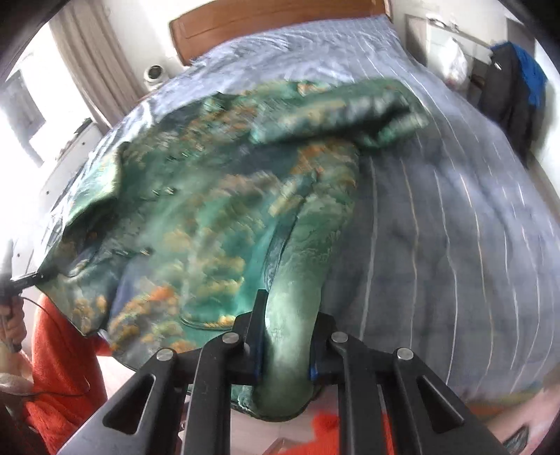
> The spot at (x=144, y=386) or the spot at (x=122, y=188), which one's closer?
spot at (x=144, y=386)
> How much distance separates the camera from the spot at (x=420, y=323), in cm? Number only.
17.2
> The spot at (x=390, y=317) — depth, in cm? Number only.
17.8
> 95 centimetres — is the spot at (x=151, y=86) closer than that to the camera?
no
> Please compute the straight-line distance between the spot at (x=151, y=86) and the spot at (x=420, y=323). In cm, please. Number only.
259.0
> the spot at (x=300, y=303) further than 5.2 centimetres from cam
yes
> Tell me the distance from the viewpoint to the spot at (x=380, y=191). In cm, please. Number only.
25.5
